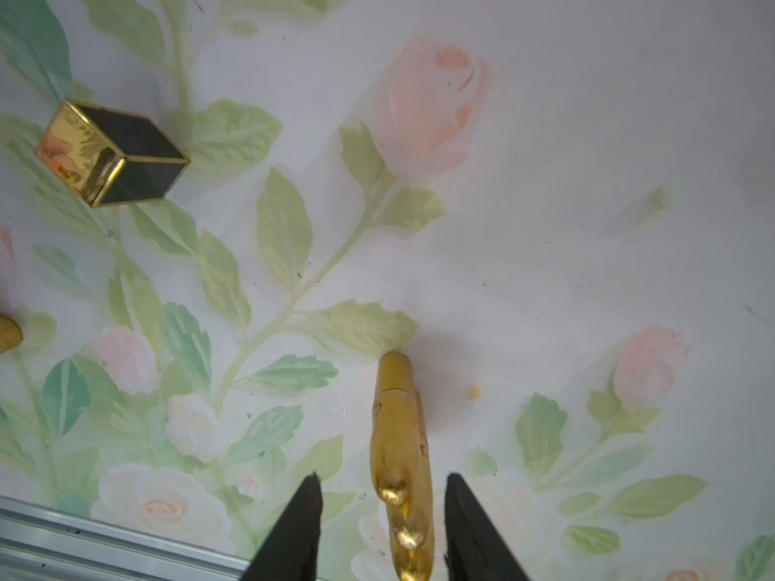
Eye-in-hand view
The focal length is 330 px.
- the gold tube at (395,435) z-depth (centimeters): 12.0
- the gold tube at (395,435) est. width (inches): 0.7
